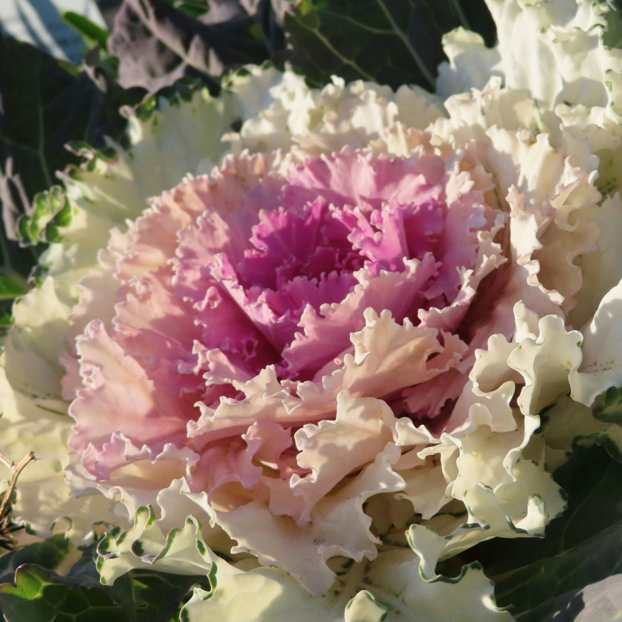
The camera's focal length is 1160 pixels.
| the pink flower-like rosette real width | 15.0 cm |
